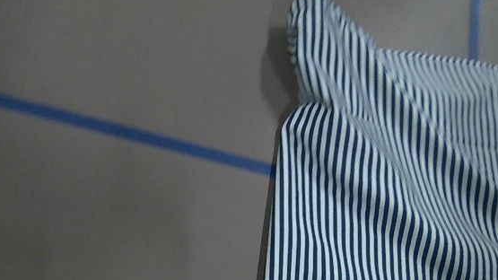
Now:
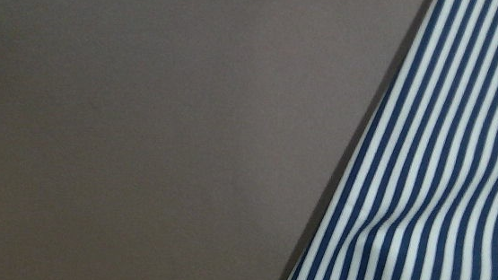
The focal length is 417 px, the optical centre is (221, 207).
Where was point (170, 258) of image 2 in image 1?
out of view
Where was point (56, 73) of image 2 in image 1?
out of view
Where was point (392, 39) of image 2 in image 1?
out of view
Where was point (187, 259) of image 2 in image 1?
out of view
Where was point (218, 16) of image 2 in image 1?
out of view
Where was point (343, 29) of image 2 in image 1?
out of view
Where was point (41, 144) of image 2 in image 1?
out of view
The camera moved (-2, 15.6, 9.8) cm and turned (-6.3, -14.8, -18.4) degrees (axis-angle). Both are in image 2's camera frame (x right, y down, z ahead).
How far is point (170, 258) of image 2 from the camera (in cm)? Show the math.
Match in image 1: out of view, so can't triangulate
Depth by eye ≈ 17.4 cm
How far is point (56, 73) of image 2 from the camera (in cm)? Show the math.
Match in image 1: out of view, so can't triangulate
Depth by eye ≈ 18.2 cm
